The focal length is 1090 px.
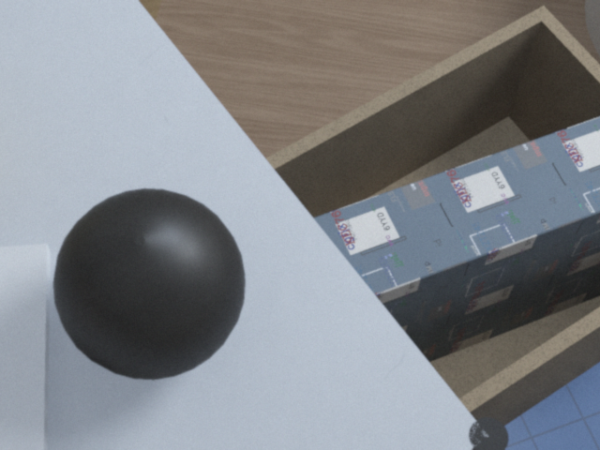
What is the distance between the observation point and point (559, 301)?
0.740 meters

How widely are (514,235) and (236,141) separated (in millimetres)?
323

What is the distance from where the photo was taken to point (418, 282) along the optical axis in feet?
1.973

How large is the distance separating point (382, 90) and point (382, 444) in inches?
23.43

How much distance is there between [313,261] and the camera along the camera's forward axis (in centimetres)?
30.2

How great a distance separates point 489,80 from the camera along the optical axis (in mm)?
761

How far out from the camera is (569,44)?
72.5cm

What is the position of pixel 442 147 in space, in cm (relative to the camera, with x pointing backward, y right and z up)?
(-81.0, 10.6, 5.7)

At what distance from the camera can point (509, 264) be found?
635 millimetres

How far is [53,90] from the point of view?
1.073 feet

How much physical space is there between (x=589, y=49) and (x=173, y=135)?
0.624 m

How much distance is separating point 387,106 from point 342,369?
430 millimetres

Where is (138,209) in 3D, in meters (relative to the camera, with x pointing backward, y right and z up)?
(-0.257, -0.038, 0.004)

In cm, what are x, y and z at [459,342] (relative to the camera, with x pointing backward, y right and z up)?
(-73.1, 10.7, -7.9)

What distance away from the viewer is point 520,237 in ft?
2.001

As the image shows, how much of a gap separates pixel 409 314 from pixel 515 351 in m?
0.140

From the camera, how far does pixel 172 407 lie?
11.11 inches
